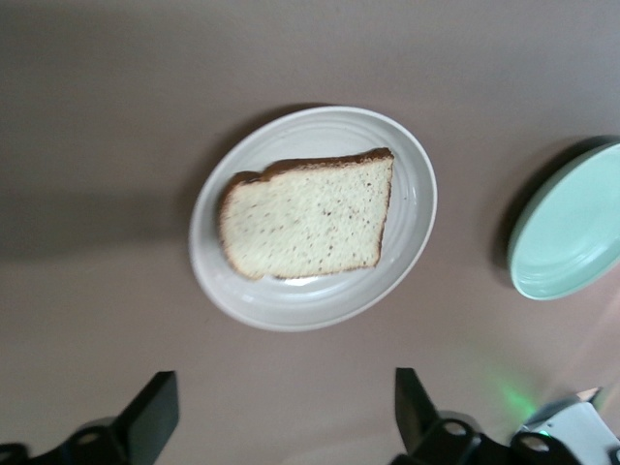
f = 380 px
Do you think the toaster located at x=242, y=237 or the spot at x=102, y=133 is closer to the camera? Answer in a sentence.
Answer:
I can't find the toaster in this picture.
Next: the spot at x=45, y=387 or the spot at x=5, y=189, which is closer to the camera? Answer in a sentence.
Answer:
The spot at x=5, y=189 is closer to the camera.
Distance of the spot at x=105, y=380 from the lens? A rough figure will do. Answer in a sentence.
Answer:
It's roughly 34 centimeters from the lens.
